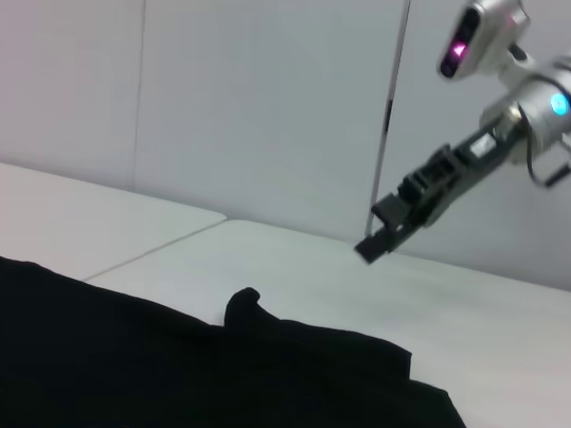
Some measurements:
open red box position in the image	can't see any open red box
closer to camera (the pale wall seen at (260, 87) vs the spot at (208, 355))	the spot at (208, 355)
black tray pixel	not in frame
